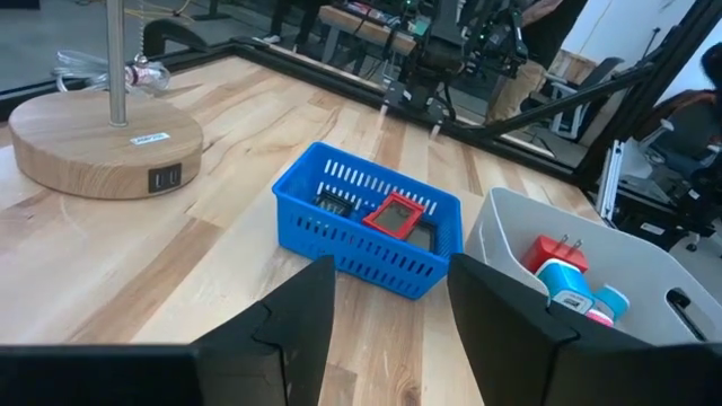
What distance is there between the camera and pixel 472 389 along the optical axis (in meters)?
0.25

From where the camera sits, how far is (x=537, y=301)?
7.4 centimetres

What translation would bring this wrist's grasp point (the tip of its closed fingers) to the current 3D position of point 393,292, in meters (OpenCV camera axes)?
(0.015, 0.053, 0.198)

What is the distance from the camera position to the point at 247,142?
1.445ft

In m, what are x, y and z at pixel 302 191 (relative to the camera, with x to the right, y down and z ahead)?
(-0.058, -0.015, 0.349)

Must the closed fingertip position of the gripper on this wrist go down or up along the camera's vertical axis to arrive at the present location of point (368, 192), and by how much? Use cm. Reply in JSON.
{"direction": "up", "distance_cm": 3.4}

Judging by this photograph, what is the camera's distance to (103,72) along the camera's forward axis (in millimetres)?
390

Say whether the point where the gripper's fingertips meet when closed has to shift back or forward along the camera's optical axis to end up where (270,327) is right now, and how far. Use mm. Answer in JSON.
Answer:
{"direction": "back", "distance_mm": 47}

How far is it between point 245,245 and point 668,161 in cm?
448.0

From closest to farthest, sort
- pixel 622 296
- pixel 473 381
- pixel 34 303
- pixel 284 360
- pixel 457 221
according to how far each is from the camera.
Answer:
pixel 284 360, pixel 34 303, pixel 473 381, pixel 457 221, pixel 622 296

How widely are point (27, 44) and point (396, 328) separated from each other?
304.6 cm

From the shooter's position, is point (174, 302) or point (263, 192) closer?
point (174, 302)

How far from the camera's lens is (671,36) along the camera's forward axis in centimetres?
59.5

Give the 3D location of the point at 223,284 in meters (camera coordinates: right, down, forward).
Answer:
(-0.099, 0.055, 0.258)

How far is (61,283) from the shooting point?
21.9 cm

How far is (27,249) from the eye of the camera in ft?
0.75

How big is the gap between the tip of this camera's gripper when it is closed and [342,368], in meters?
0.15

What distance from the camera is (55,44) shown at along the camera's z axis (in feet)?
7.73

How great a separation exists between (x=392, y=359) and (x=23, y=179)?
306 mm

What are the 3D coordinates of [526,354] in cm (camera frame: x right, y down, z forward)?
(3.0, 2.7, 6.6)

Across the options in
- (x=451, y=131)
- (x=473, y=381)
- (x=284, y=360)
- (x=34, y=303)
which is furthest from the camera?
(x=451, y=131)

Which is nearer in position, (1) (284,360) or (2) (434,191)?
(1) (284,360)

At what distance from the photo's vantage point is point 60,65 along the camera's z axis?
365mm

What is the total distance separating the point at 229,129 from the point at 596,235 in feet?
1.40

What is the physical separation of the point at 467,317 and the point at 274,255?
0.23 m

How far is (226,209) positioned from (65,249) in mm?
118
